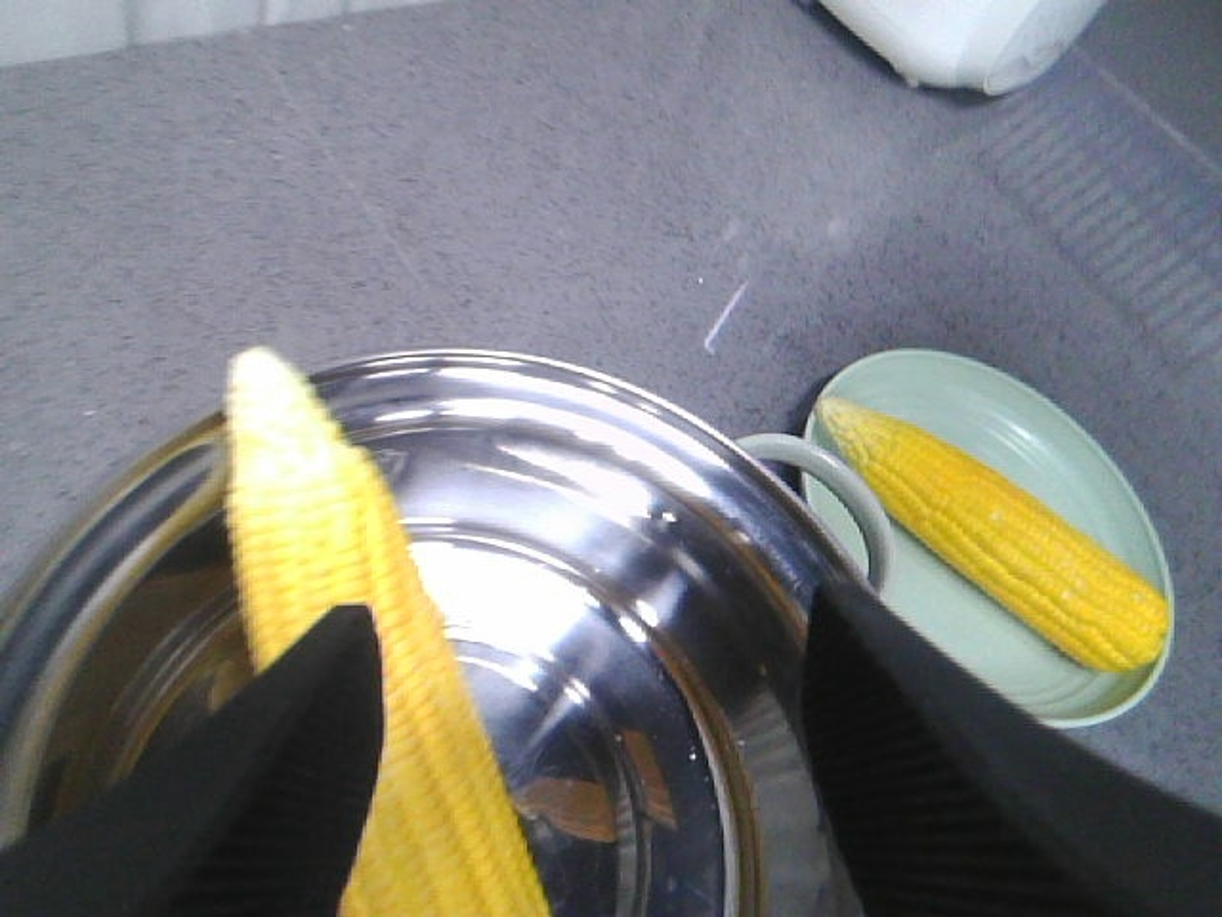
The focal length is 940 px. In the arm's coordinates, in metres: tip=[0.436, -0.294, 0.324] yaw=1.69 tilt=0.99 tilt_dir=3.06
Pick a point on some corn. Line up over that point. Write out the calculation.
Corn: at (1083, 600)
Spot straight below the gripper: (414, 837)
Offset right in the picture: about 0.304 m
Offset up in the picture: about 0.127 m
Picture right, in the arm's axes = (cos(yaw), sin(yaw)) = (cos(1.69), sin(1.69)) = (-0.119, 0.993)
Picture up, in the arm's axes = (-sin(yaw), cos(yaw)) = (-0.993, -0.119)
Move = offset right * picture right + offset up * picture up = 0.304 * (-0.119, 0.993) + 0.127 * (-0.993, -0.119) = (-0.162, 0.287) m
Goal = tip + move = (0.436, -0.294) + (-0.162, 0.287) = (0.274, -0.007) m
Length of the move = sqrt((-0.162)^2 + 0.287^2) = 0.330 m
Lined up before the move (within 0.02 m)? 0.330 >= 0.02, so no
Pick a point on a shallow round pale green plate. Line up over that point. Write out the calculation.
Shallow round pale green plate: at (974, 405)
Spot straight below the gripper: (414, 837)
Offset right in the picture: about 0.295 m
Offset up in the picture: about 0.246 m
Picture right, in the arm's axes = (cos(yaw), sin(yaw)) = (cos(1.69), sin(1.69)) = (-0.119, 0.993)
Picture up, in the arm's axes = (-sin(yaw), cos(yaw)) = (-0.993, -0.119)
Move = offset right * picture right + offset up * picture up = 0.295 * (-0.119, 0.993) + 0.246 * (-0.993, -0.119) = (-0.279, 0.264) m
Goal = tip + move = (0.436, -0.294) + (-0.279, 0.264) = (0.157, -0.030) m
Length of the move = sqrt((-0.279)^2 + 0.264^2) = 0.384 m
Lined up before the move (within 0.02 m)? 0.384 >= 0.02, so no
